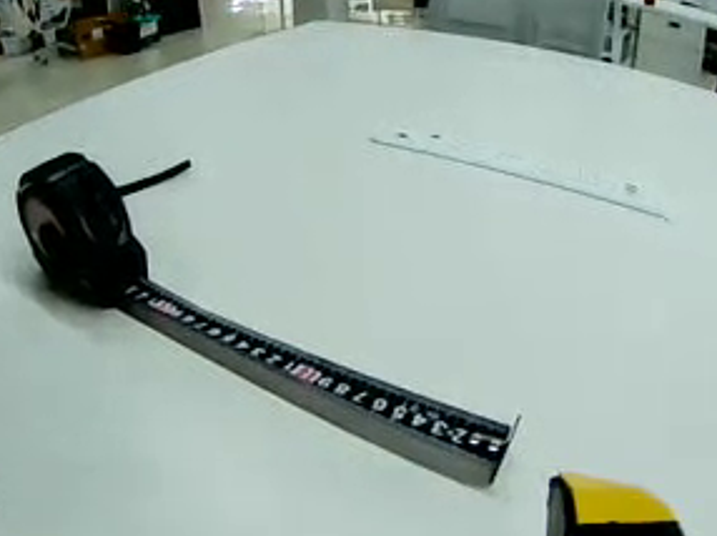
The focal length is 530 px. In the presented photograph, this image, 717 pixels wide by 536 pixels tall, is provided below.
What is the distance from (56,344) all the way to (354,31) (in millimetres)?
914

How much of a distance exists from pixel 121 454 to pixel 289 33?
94.7 centimetres

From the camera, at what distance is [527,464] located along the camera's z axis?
22.5cm

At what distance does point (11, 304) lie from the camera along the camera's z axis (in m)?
0.30

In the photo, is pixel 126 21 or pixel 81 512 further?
pixel 126 21

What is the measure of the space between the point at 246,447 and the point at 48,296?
0.18m

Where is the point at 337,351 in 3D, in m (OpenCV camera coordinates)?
(-0.011, 0.045, 0.282)

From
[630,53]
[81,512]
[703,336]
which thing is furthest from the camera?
[630,53]

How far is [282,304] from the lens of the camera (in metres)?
0.31

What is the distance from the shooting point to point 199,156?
484mm

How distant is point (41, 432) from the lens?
22.1cm

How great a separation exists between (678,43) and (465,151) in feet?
9.86

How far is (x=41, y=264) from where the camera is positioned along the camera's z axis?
31.4cm

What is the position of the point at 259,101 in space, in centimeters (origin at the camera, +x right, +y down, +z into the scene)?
(-11.8, -20.4, 61.8)

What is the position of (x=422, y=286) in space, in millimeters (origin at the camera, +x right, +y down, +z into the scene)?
(40, 12, 330)

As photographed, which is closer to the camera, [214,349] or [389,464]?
[389,464]

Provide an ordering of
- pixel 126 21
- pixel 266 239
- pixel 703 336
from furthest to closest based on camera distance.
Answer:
1. pixel 126 21
2. pixel 266 239
3. pixel 703 336

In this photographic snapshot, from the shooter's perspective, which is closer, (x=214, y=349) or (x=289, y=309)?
(x=214, y=349)

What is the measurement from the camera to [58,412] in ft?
0.76

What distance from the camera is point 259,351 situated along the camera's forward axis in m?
0.26

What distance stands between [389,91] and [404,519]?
1.834ft

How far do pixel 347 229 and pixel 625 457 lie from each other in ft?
0.80

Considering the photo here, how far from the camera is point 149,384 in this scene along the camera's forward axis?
0.26m
